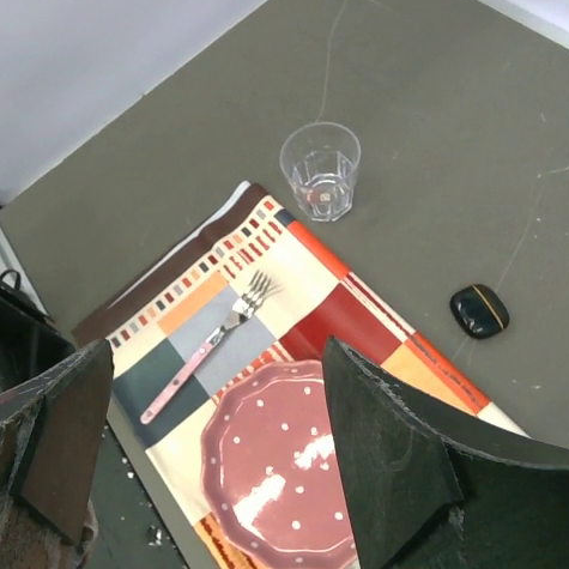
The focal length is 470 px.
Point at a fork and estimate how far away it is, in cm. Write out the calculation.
Pixel: (247, 304)
Opposite edges: (154, 418), (268, 276)
Size in the image = √((268 - 154)² + (418 - 276)²) = 182 px
Physical size ≈ 20.6 cm
Distance = focal length · physical size / size in the image = 470 · 20.6 / 182 = 53.2 cm
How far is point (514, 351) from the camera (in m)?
0.457
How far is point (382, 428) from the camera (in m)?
0.094
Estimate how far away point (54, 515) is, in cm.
9.6
